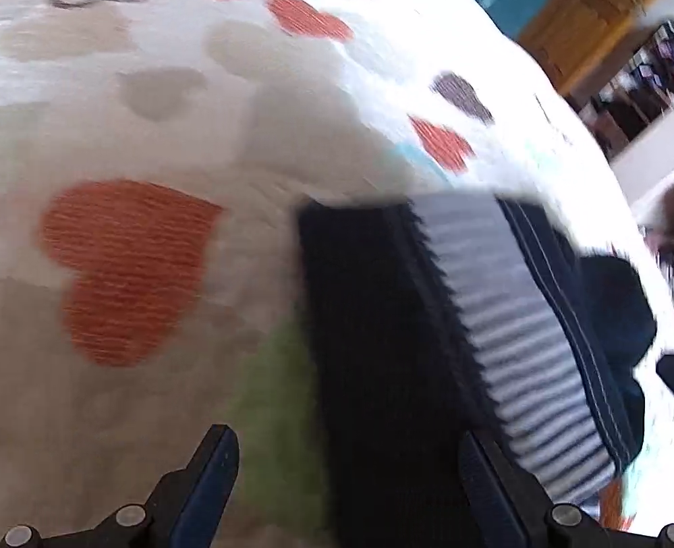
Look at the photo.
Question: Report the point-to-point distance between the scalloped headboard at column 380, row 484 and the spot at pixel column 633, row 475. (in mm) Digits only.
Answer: scalloped headboard not found

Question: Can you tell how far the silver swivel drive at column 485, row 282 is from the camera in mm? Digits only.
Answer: no silver swivel drive in view

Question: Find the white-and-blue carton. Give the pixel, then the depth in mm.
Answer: not in view

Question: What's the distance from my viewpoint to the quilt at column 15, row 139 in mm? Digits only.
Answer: 166

